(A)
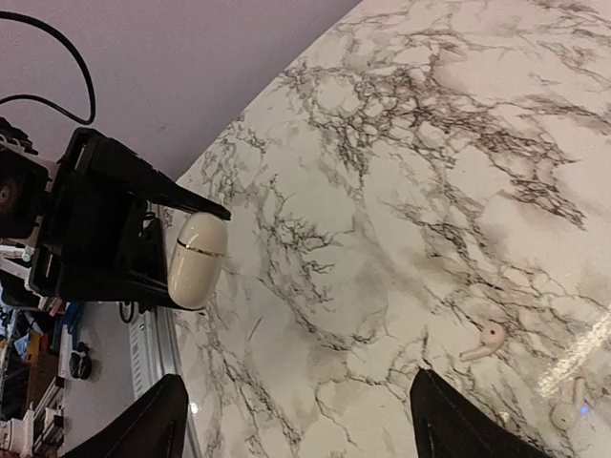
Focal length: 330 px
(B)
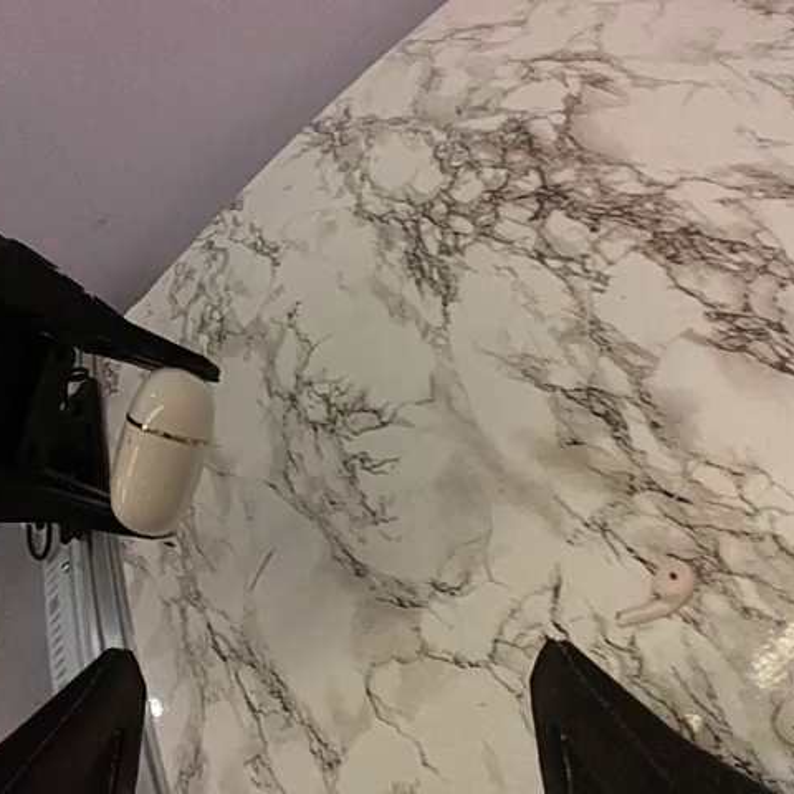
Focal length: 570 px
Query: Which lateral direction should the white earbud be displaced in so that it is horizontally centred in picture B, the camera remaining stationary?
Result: left
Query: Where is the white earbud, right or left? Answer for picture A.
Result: right
